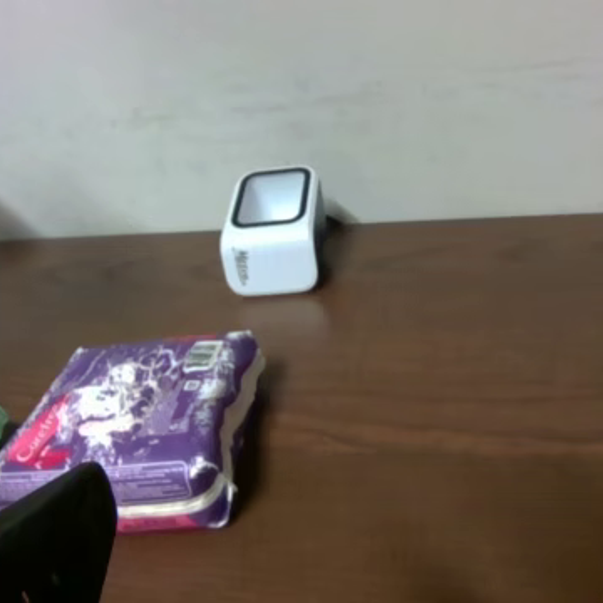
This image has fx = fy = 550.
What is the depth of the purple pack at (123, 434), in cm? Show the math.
Physical span ~ 12.5 cm
Opposite edges: (8, 441), (239, 428)
Span in the image = sqrt((239 - 8)**2 + (441 - 428)**2) = 231 px
Depth = focal length * physical span / span in the image = 550 * 12.5 / 231 = 29.8 cm
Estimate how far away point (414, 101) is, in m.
0.555
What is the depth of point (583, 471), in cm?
29.8
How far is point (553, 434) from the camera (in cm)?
32.3
